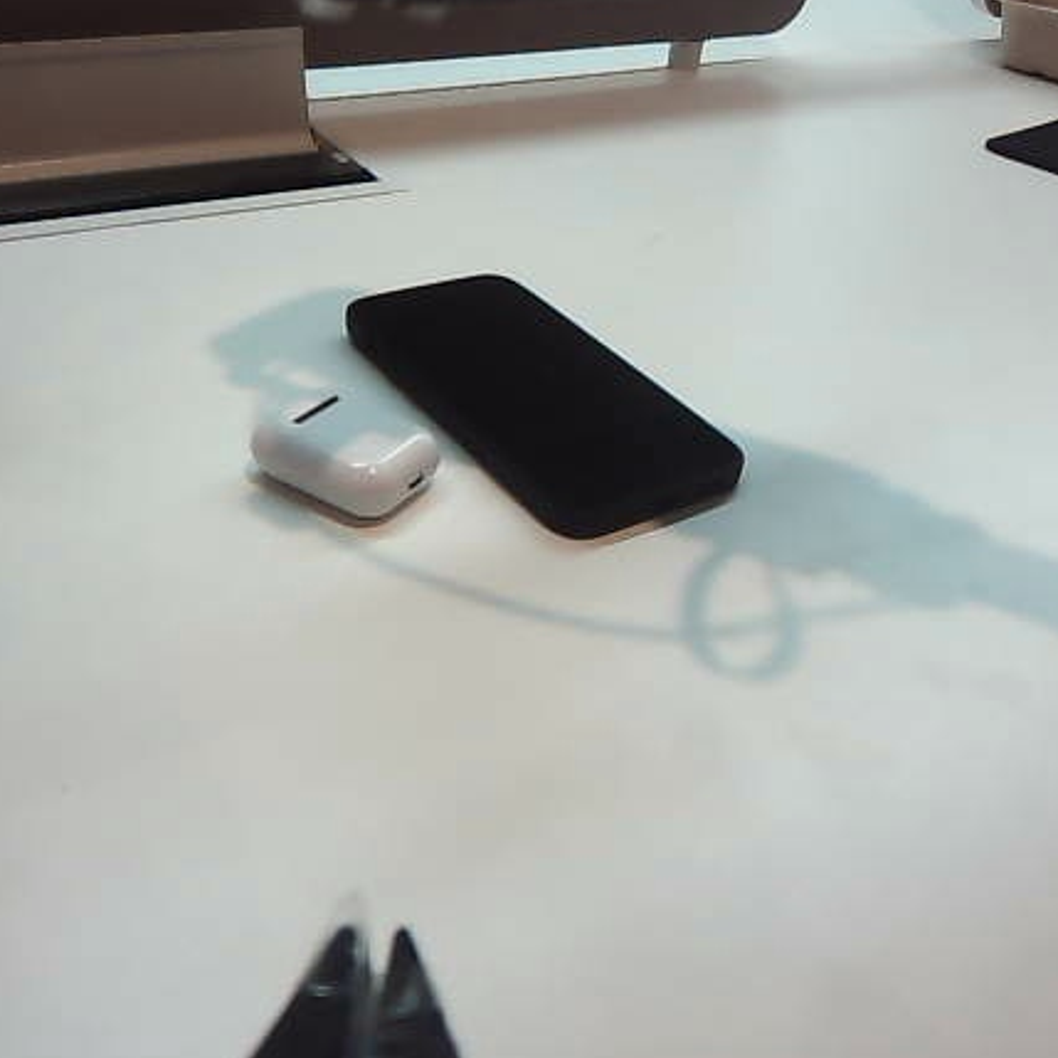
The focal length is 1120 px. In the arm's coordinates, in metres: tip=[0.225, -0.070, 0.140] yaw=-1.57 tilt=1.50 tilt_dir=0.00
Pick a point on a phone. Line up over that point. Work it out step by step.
Phone: at (568, 425)
Going straight down, the gripper lands: below the image
Offset right in the image ≈ 0.041 m
Offset up in the image ≈ 0.284 m
Image right, in the arm's axes = (cos(yaw), sin(yaw)) = (cos(-1.57), sin(-1.57)) = (0.001, -1.000)
Image up, in the arm's axes = (-sin(yaw), cos(yaw)) = (1.000, 0.001)
Move = offset right · image right + offset up · image up = 0.041 · (0.001, -1.000) + 0.284 · (1.000, 0.001) = (0.284, -0.041) m
New position = tip + move = (0.225, -0.070) + (0.284, -0.041) = (0.509, -0.111) m
Length of the move = √(0.284² + (-0.041)²) = 0.287 m
Lined up already (within 0.02 m)? 0.287 ≥ 0.02, so no
